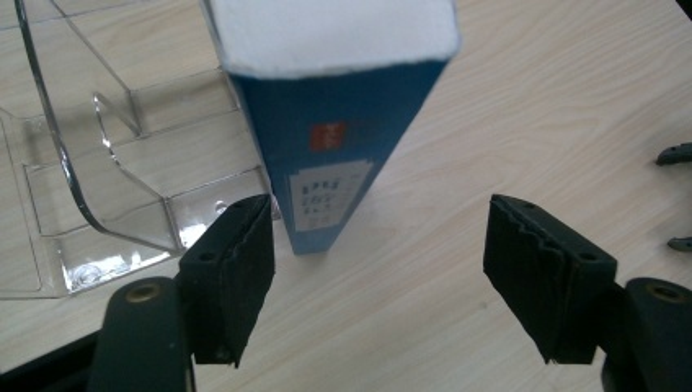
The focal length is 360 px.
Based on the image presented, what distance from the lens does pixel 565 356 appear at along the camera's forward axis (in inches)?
2.84

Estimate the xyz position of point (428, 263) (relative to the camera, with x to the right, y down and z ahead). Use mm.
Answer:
(66, 55, 286)

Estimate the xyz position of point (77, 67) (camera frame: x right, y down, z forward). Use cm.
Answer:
(-15.4, -7.4, 20.2)

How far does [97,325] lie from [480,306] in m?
0.283

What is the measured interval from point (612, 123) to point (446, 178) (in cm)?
19.3

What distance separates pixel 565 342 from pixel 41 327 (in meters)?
0.306

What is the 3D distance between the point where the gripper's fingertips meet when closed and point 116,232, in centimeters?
12.9

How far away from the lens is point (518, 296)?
0.283 feet

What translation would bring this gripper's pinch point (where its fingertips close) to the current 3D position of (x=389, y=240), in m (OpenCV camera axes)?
(0.025, 0.029, 0.173)

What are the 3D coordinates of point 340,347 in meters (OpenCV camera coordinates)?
(-0.005, 0.111, 0.261)

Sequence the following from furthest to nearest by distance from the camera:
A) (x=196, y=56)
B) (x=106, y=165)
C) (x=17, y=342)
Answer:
(x=196, y=56) > (x=17, y=342) > (x=106, y=165)

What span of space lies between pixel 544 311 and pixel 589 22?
0.429 meters

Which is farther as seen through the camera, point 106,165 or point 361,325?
point 361,325

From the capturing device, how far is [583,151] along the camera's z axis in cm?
33.6

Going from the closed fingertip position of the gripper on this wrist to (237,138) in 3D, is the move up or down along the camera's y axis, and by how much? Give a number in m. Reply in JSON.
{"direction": "up", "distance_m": 0.054}

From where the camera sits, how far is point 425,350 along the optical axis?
10.60 inches

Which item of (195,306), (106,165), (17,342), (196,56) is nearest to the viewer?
(195,306)

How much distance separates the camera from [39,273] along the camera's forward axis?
24.4cm

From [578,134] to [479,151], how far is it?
0.357 feet

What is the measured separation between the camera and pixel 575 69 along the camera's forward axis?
35.9cm

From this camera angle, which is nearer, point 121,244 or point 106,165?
point 106,165

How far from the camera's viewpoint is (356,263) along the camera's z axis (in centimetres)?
27.8

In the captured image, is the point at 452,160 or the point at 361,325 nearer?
the point at 361,325

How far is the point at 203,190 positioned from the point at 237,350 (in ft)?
0.728

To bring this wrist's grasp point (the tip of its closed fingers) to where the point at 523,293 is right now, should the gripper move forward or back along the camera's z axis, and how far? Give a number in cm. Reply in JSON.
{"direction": "back", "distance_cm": 3.0}

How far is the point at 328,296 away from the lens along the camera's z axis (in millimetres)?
268

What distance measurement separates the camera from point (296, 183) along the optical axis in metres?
0.088
